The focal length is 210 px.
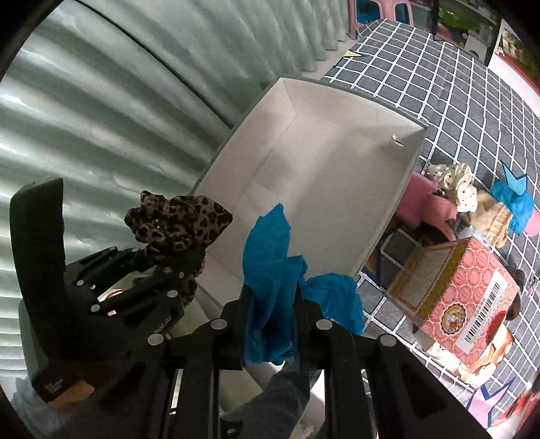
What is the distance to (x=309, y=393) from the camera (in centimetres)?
39.7

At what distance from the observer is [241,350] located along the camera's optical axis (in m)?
0.07

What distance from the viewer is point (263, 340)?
3.96 inches

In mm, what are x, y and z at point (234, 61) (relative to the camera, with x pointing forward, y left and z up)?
(570, 138, 627)

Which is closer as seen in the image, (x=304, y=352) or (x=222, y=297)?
(x=304, y=352)

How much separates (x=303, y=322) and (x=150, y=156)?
766mm

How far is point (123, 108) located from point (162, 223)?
0.59 metres

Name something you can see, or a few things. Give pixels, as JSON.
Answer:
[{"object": "patterned carton", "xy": [465, 297]}]

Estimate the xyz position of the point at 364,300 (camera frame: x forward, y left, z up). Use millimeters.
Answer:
(243, -120, -90)

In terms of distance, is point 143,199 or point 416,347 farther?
point 416,347

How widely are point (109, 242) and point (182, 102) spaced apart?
1.984 feet

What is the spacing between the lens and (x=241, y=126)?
0.768 feet

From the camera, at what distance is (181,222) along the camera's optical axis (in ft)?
0.52

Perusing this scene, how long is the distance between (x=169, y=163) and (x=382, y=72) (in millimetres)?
749

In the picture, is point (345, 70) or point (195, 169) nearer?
point (345, 70)

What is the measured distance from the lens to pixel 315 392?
2.204 feet

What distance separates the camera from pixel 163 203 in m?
0.15

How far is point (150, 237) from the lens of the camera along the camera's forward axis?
0.14 metres
